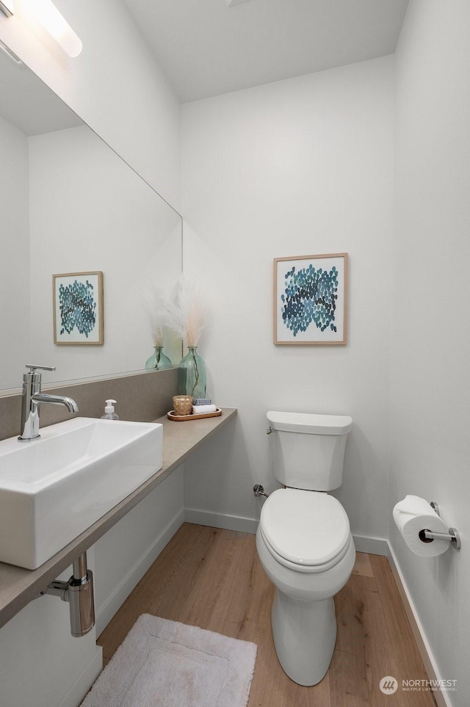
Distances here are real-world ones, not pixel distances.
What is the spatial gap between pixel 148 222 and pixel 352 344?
125 centimetres

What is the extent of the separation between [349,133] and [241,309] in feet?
3.53

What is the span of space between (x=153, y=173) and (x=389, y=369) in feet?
5.31

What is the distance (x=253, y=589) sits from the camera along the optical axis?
147 cm

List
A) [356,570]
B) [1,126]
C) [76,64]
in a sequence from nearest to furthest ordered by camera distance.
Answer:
[1,126]
[76,64]
[356,570]

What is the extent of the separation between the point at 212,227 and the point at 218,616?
6.36ft

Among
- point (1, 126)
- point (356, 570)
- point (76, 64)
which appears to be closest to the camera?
point (1, 126)

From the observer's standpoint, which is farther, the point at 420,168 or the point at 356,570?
the point at 356,570

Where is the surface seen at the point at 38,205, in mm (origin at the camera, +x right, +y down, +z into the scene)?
(-657, -496, 1069)

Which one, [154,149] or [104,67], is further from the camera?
[154,149]

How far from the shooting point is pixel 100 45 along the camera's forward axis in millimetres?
1299

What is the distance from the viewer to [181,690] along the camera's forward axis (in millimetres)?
1040

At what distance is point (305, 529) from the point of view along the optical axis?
1.20m

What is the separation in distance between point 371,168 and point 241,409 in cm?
147

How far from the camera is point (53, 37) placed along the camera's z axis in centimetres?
103

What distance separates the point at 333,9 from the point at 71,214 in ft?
4.85

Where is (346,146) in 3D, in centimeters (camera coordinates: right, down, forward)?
(59, -109, 169)

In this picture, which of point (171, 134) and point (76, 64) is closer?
point (76, 64)

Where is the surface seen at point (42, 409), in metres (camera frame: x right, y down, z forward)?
(-0.63, 0.18, 1.04)

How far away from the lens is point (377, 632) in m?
1.26

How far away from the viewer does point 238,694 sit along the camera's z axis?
3.38 feet

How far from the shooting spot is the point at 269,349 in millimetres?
1821

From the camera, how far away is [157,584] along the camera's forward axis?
150 cm
